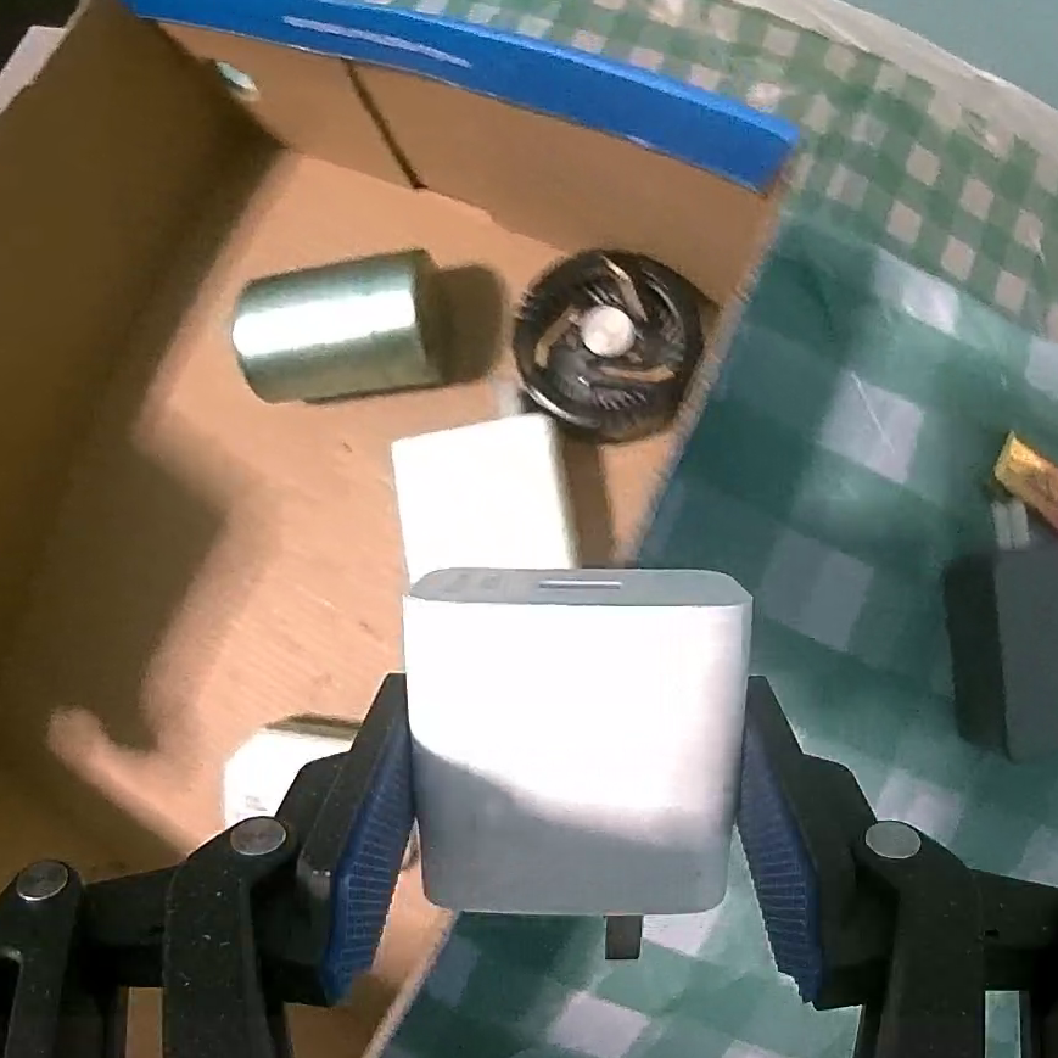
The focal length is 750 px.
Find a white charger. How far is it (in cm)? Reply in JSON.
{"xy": [575, 706], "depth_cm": 9.3}
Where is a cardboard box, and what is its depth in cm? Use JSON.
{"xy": [134, 563], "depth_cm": 25.2}
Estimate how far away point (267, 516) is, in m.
0.25
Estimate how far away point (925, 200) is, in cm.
57.2
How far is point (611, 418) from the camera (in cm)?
22.1
